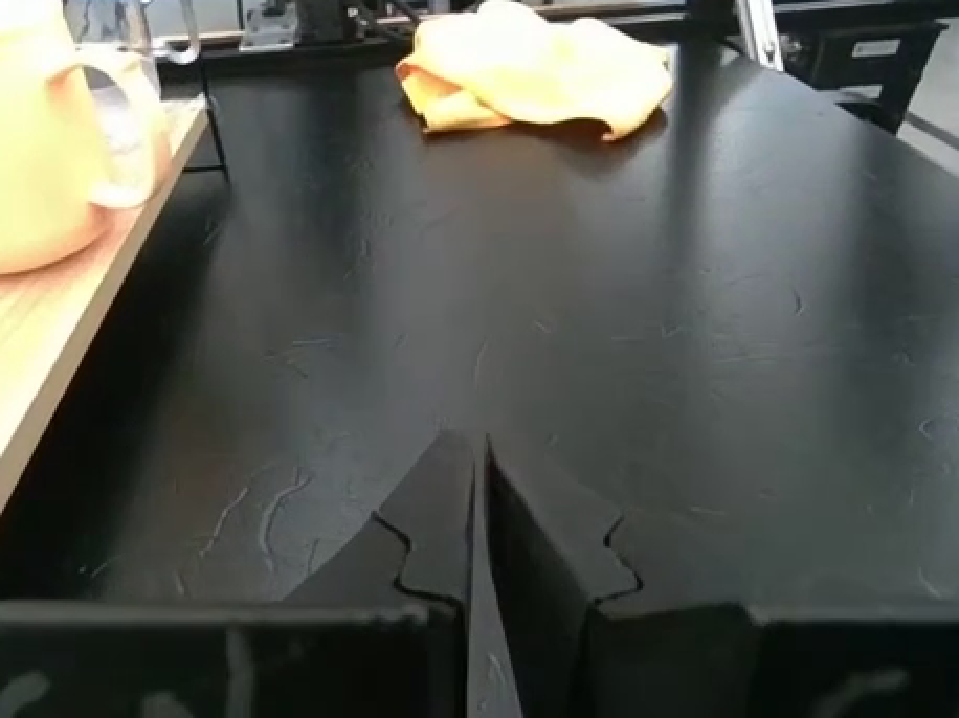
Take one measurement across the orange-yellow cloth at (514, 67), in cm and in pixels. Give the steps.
Actual size ≈ 19.3 cm
Opposite edges: (401, 62), (668, 75)
Size in the image = sqrt((668 - 401)^2 + (75 - 62)^2) = 267 px
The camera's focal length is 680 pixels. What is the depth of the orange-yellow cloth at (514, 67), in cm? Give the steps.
Depth = focal length * actual size / size in the image = 680 * 19.3 / 267 = 49.2 cm
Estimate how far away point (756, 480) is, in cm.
21.2
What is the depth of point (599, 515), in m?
0.07
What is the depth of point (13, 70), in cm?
22.4
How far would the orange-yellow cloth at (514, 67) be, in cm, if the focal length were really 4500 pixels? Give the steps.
Depth = focal length * actual size / size in the image = 4500 * 19.3 / 267 = 325.3 cm
